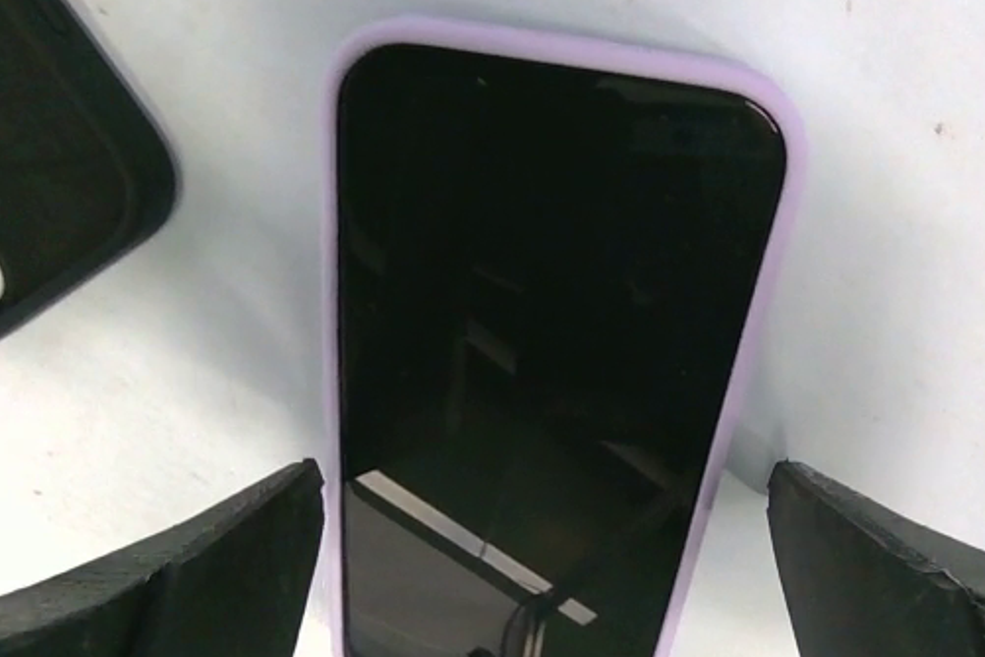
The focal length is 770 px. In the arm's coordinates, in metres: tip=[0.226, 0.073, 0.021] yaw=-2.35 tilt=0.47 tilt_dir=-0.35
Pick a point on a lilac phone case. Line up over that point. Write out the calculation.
Lilac phone case: pixel (431, 32)
Spot straight below the gripper: (547, 477)
Gap right in the picture ~ -0.016 m
Gap up in the picture ~ 0.079 m
Picture right, in the arm's axes = (cos(yaw), sin(yaw)) = (cos(-2.35), sin(-2.35)) = (-0.703, -0.711)
Picture up, in the arm's axes = (-sin(yaw), cos(yaw)) = (0.711, -0.703)
Move = gap right * picture right + gap up * picture up = -0.016 * (-0.703, -0.711) + 0.079 * (0.711, -0.703) = (0.067, -0.044) m
Goal = tip + move = (0.226, 0.073) + (0.067, -0.044) = (0.293, 0.029) m
Distance to move = sqrt(0.067**2 + (-0.044)**2) = 0.080 m
Lined up already (within 0.02 m)? 0.080 >= 0.02, so no
